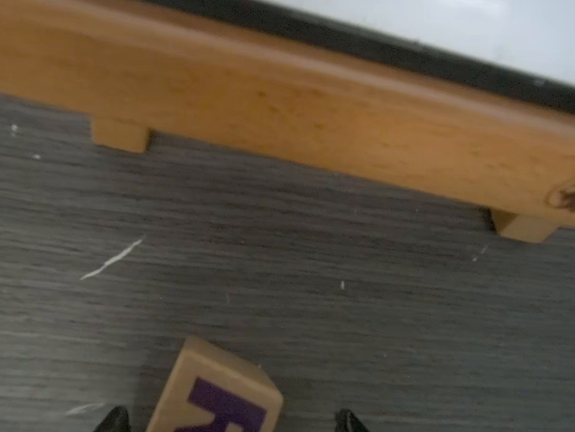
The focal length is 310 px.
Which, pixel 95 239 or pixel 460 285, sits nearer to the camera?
pixel 95 239

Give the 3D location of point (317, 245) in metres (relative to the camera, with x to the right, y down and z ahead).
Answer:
(0.010, 0.011, 0.120)

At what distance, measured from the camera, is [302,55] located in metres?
0.07

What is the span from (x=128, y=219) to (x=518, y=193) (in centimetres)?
11.5

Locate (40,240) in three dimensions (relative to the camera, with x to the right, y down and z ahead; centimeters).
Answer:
(-8.6, 0.8, 9.8)

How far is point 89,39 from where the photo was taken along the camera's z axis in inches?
2.45

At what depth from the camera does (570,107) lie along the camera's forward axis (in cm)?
8.5

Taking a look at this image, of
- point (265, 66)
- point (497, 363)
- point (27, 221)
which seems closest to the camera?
point (265, 66)

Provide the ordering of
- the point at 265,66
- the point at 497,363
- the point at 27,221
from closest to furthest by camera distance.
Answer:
the point at 265,66, the point at 27,221, the point at 497,363

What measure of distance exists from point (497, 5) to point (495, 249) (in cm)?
8.8

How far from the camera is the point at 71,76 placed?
66 millimetres

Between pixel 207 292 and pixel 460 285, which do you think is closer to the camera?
pixel 207 292

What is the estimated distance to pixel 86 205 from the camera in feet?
0.34

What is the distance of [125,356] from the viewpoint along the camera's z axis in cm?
9.6

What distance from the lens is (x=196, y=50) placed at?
66mm

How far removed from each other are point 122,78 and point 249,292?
73 millimetres

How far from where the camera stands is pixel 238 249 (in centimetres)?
11.3

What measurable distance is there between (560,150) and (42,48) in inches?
4.51

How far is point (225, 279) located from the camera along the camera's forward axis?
10.9 cm

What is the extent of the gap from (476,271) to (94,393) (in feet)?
0.48

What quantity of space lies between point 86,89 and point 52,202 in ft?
0.18

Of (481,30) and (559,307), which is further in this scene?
(559,307)

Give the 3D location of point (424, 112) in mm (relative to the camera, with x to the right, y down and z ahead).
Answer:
(29, -20, 75)
